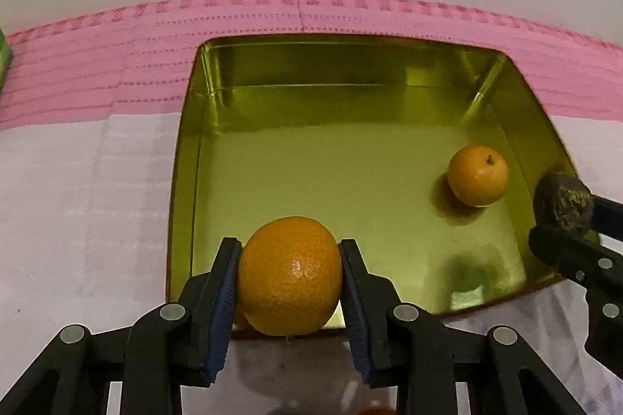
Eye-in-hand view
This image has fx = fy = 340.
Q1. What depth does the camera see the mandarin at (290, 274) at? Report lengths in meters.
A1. It's about 0.093 m away.

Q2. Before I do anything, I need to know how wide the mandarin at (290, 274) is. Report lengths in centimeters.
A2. Roughly 3.1 cm.

